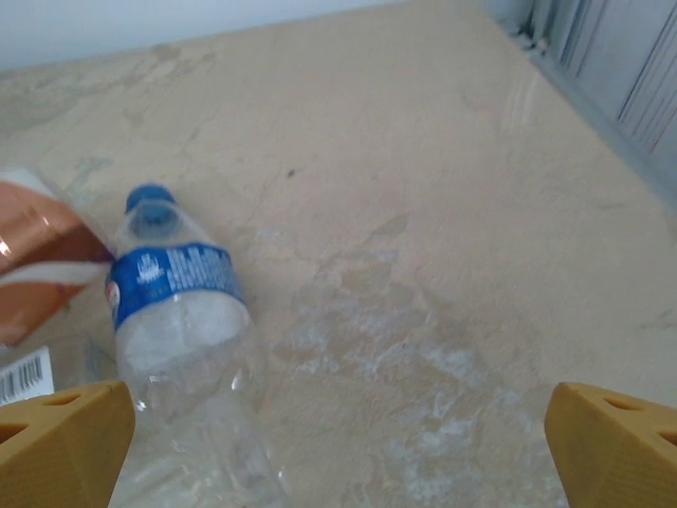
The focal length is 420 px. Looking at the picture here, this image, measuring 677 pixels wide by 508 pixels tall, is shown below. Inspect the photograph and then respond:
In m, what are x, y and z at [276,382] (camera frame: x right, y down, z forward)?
(-0.029, 0.064, 0.204)

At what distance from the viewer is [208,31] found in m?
0.46

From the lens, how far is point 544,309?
0.21 meters

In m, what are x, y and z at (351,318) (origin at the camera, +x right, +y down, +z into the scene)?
(0.008, 0.035, 0.222)

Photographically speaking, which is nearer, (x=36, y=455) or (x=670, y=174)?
(x=36, y=455)

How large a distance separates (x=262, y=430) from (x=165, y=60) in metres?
0.39

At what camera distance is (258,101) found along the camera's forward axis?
36.0 centimetres

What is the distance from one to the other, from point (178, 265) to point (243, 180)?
0.12 metres

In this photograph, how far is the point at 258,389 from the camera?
0.20 m

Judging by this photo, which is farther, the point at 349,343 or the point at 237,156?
the point at 237,156

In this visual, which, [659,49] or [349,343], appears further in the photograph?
[659,49]

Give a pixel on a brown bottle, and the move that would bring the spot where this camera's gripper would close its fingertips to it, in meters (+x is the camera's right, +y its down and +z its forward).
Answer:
(42, 264), offset (-0.119, -0.029, 0.073)

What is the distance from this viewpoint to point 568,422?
8.5 centimetres

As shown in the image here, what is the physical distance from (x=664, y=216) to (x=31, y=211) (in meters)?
0.32

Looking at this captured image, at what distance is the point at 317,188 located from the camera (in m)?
0.28

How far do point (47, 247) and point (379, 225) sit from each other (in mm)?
171

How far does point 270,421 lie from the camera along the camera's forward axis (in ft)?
0.63

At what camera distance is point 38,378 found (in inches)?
6.73
